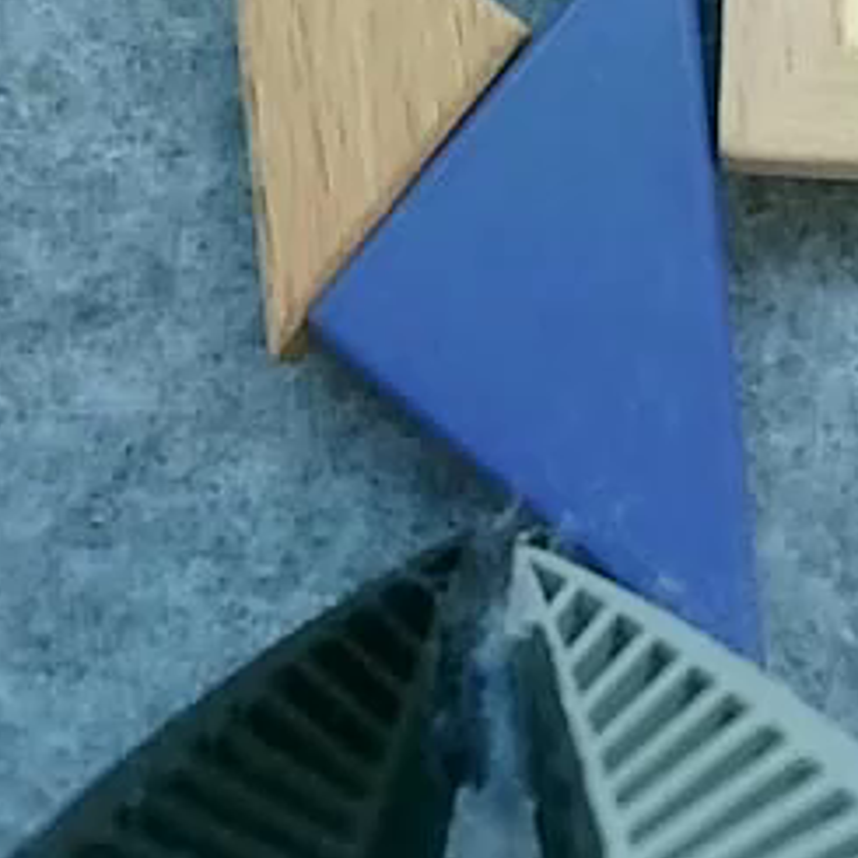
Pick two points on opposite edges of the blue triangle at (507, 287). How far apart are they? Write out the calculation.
Physical span ≈ 3.3 cm
Endpoints: (311, 308), (723, 266)
Span in the image = √((723 − 311)² + (308 − 266)²) = 414 px
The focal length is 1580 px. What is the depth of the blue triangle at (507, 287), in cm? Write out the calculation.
Distance from the camera = focal length × physical span / span in the image = 1580 × 3.3 / 414 = 12.6 cm
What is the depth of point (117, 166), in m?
0.140
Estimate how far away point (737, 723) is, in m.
0.101
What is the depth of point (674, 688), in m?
0.105
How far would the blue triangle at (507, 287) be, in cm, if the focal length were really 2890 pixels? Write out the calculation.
Distance from the camera = focal length × physical span / span in the image = 2890 × 3.3 / 414 = 23.0 cm
